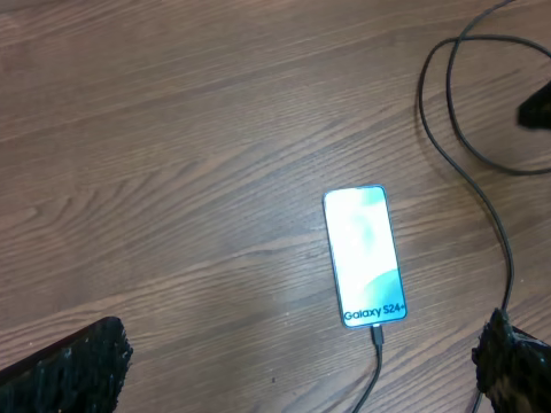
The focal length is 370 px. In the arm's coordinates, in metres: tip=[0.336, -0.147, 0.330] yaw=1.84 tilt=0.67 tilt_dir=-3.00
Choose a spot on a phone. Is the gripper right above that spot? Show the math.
Phone: pixel (371, 296)
Spot straight below the gripper: (277, 298)
Offset right in the image ≈ 0.106 m
Offset up in the image ≈ 0.004 m
Image right, in the arm's axes = (cos(yaw), sin(yaw)) = (cos(1.84), sin(1.84)) = (-0.266, 0.964)
Image up, in the arm's axes = (-sin(yaw), cos(yaw)) = (-0.964, -0.266)
Move = offset right × image right + offset up × image up = 0.106 × (-0.266, 0.964) + 0.004 × (-0.964, -0.266) = (-0.032, 0.101) m
New position = tip + move = (0.336, -0.147) + (-0.032, 0.101) = (0.304, -0.046) m
Distance to move = √((-0.032)² + 0.101²) = 0.106 m
Lined up (within 0.02 m)? 0.106 ≥ 0.02, so no
